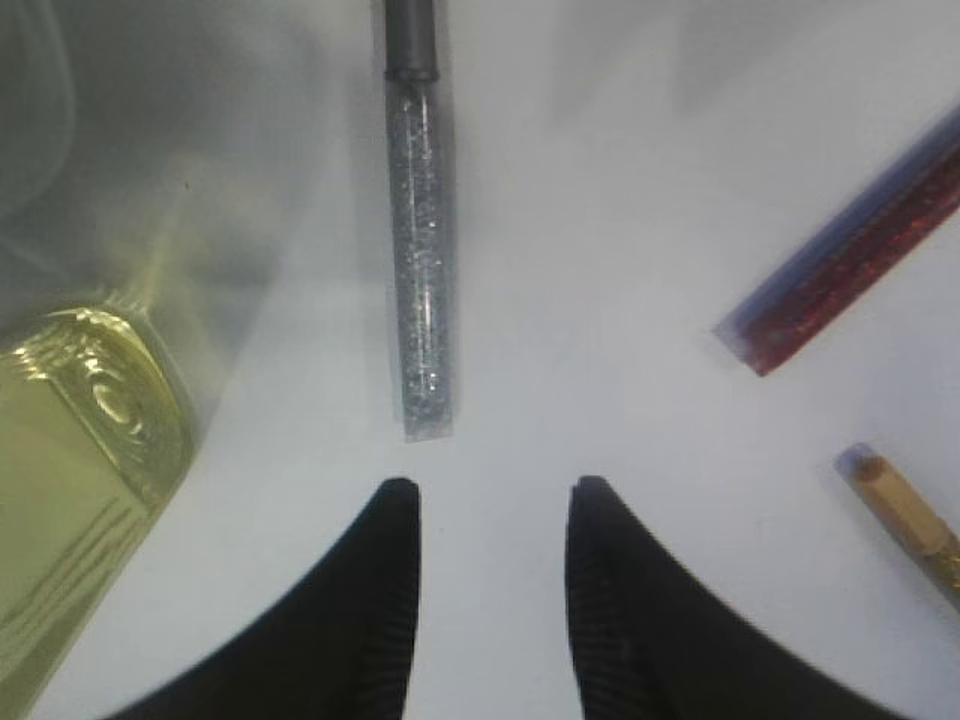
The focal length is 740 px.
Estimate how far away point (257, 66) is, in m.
0.186
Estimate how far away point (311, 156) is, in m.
0.193
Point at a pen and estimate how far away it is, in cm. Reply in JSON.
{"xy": [417, 270], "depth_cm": 20.2}
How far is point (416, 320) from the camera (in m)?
0.206
